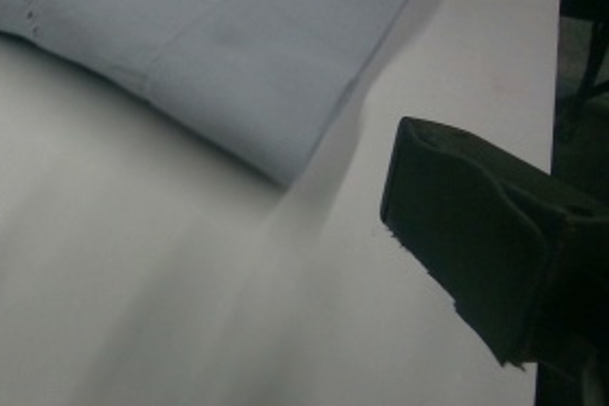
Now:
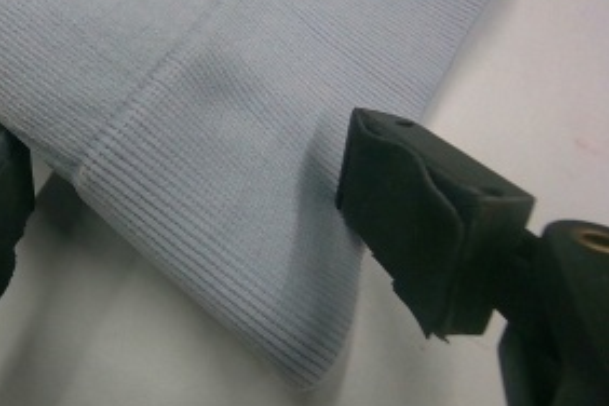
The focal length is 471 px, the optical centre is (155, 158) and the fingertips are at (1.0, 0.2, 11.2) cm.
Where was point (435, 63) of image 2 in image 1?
[369, 39]
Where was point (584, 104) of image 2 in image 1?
[500, 67]
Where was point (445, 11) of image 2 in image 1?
[375, 12]
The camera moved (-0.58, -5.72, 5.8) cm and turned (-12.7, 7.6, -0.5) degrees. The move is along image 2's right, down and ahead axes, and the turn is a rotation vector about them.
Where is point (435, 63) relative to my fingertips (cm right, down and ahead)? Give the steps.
Match in image 1: (369, 39)
Lens distortion: small
With the camera's turn undone = (369, 39) rotated by (12.7, -7.6, 0.5) degrees = (313, -69)
Shift in y = -69 − 63 = -132 px
Pixels from centre = -69 − 158 = -227 px
Depth = (focal length × move down − pixels from centre × move ahead) ÷ shift = (471 × (-5.72) − (-227) × 5.8) ÷ (-132) = (-2694.12 − (-1316.6)) ÷ (-132) = -1377.52 ÷ (-132) = 10.4 cm
Right of the camera = (x − centre x) × depth ÷ focal length = (435 − 155) × 10.4 ÷ 471 = 6.2 cm
Down from the camera = (y − centre y) × depth ÷ focal length = (63 − 158) × 10.4 ÷ 471 = -2.1 cm
From the fingertips = (right, down, depth) − fingertips = (6.2, -2.1, 10.4) − (1.0, 0.2, 11.2) = (5.2, -2.3, -0.8) cm
Is that point where the fingertips would close? no
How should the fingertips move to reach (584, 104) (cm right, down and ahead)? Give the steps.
Match in image 1: (500, 67)
Lens distortion: small
With the camera's turn undone = (500, 67) rotated by (12.7, -7.6, 0.5) degrees = (432, -32)
Shift in x = 432 − 584 = -152 px
Pixels from centre = 432 − 155 = 277 px
Depth = (focal length × move right − pixels from centre × move ahead) ÷ shift = (471 × (-0.58) − 277 × 5.8) ÷ (-152) = (-273.18 − 1606.6) ÷ (-152) = -1879.78 ÷ (-152) = 12.4 cm
Right of the camera = (x − centre x) × depth ÷ focal length = (584 − 155) × 12.4 ÷ 471 = 11.3 cm
Down from the camera = (y − centre y) × depth ÷ focal length = (104 − 158) × 12.4 ÷ 471 = -1.4 cm
From the fingertips = (right, down, depth) − fingertips = (11.3, -1.4, 12.4) − (1.0, 0.2, 11.2) = (10.3, -1.6, 1.2) cm
Is that point where the fingertips would close? no
